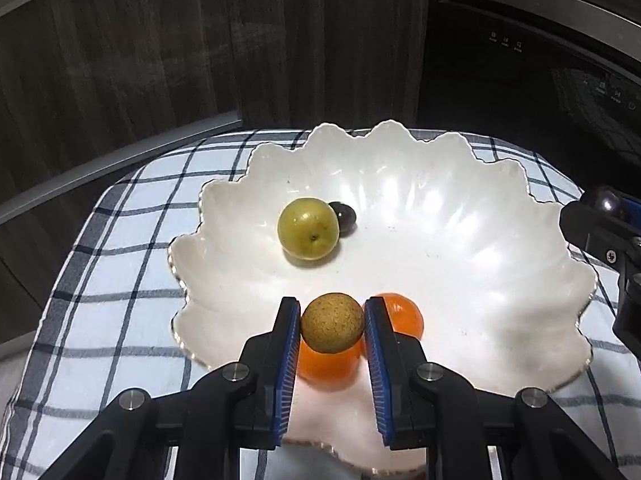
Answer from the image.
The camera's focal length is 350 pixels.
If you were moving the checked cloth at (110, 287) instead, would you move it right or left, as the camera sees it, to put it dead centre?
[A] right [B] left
A
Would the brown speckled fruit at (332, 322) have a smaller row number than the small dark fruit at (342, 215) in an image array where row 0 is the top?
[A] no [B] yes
A
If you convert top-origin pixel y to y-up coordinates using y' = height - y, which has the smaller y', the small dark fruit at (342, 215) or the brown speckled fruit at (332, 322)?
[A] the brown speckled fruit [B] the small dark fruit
A
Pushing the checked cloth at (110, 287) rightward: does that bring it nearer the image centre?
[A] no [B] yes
B
